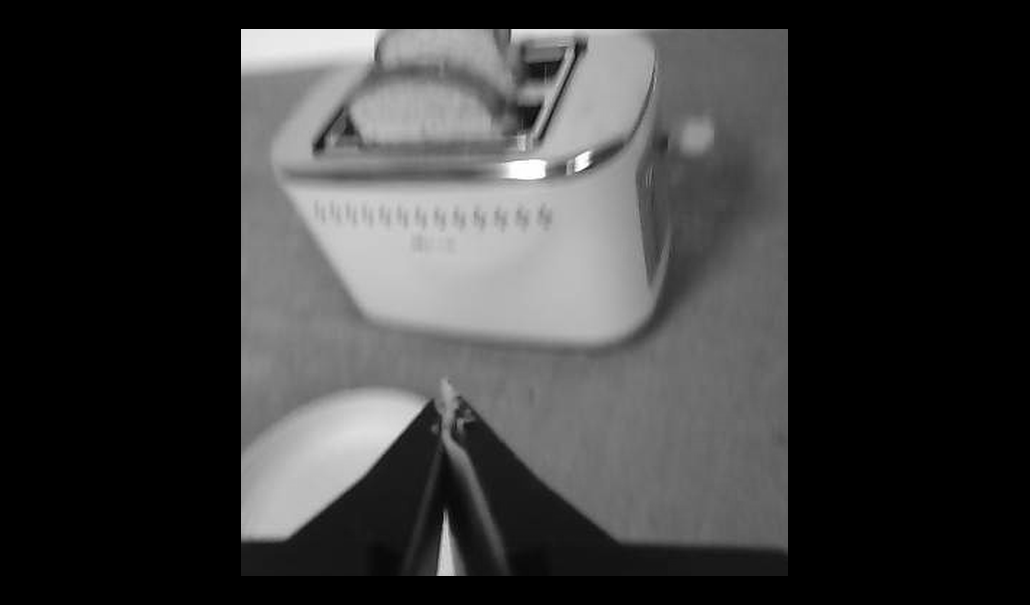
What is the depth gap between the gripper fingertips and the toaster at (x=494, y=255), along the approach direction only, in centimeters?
28 cm.
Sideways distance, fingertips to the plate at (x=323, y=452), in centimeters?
9 cm left.
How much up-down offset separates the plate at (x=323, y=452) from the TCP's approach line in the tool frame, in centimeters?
21 cm down.
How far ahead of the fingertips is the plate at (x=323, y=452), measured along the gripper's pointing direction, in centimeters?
29 cm.
